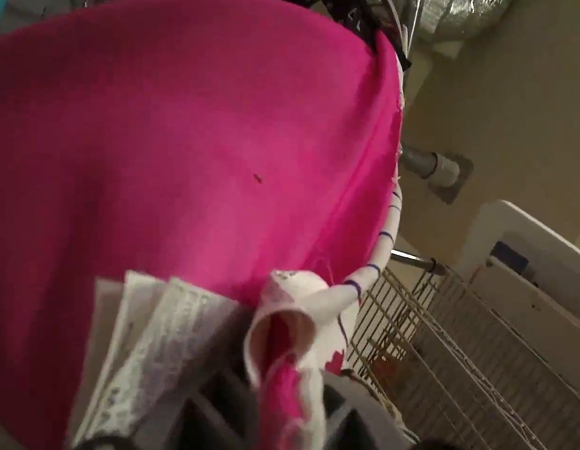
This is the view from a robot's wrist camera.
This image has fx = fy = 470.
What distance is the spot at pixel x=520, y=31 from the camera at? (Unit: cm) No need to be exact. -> 256 centimeters
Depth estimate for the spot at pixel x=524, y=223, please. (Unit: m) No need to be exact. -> 0.94 meters
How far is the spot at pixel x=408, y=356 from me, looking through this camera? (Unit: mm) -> 1047 millimeters
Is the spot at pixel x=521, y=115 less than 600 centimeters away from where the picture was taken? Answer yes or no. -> yes
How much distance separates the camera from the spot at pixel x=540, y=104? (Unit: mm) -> 2338 millimeters
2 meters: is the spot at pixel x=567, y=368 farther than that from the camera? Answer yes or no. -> no
